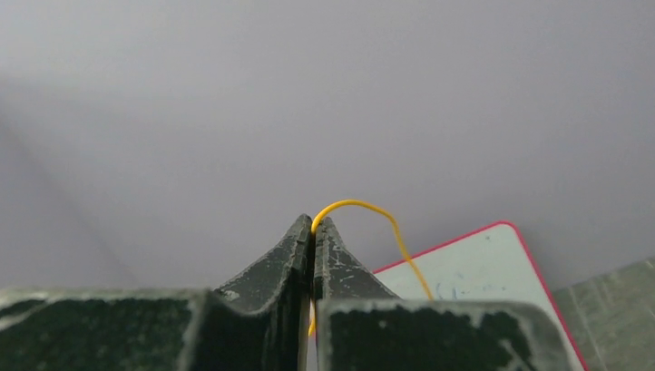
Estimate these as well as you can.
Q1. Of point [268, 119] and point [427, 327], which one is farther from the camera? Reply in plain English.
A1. It would be point [268, 119].

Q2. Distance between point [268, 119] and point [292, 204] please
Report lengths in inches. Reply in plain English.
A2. Just about 6.7 inches.

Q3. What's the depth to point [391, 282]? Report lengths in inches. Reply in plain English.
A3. Roughly 28.7 inches from the viewpoint.

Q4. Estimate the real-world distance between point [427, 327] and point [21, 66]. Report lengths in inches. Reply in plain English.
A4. I get 32.1 inches.

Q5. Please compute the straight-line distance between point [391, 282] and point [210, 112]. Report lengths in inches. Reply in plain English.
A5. Close to 17.6 inches.

